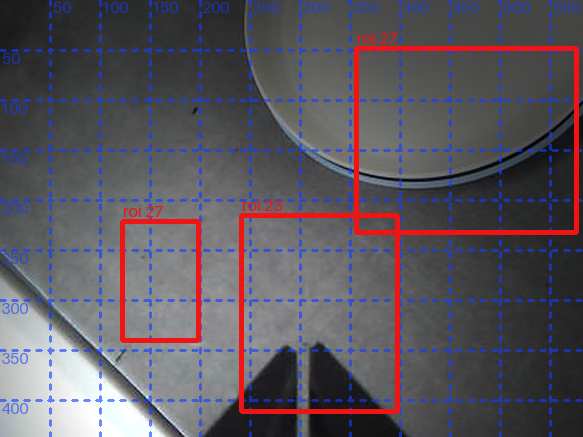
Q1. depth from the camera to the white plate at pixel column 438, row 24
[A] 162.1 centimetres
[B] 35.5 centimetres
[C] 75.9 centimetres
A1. B

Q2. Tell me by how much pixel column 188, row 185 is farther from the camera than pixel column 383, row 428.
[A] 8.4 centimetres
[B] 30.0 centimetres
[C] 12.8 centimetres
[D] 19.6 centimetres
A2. B

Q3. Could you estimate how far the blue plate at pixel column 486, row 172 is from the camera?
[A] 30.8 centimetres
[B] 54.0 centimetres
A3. A

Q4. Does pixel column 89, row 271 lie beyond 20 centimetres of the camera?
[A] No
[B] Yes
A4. B

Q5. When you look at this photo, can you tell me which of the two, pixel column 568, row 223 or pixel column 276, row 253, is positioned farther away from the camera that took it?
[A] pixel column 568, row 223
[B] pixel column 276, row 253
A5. B

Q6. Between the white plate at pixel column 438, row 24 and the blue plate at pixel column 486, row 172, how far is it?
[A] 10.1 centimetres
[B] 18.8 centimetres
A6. A

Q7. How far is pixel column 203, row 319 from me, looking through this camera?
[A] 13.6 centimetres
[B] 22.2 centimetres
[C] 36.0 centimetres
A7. C

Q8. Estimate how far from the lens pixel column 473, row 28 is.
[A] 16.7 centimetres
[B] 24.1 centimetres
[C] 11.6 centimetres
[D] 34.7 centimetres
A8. D

